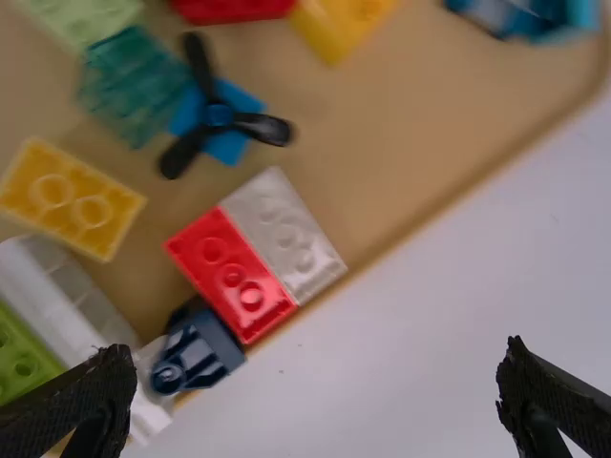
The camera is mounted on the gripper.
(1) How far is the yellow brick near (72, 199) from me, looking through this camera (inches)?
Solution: about 6.1in
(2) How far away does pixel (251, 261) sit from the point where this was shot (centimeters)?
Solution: about 18.3cm
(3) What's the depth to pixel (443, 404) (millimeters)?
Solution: about 241mm
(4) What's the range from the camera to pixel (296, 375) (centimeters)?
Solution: about 21.2cm
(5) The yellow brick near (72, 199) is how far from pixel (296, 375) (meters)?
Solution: about 0.144m
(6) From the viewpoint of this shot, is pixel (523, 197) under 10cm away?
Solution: no
